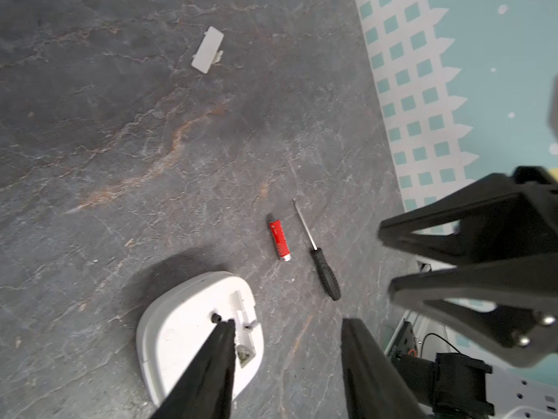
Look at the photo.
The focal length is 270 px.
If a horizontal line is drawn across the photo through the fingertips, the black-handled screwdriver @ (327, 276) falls above it.
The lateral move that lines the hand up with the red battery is 0.8 cm left.
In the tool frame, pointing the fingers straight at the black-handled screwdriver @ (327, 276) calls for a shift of 5.9 cm right and 17.9 cm down.
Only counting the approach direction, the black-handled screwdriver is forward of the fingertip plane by 21.0 cm.
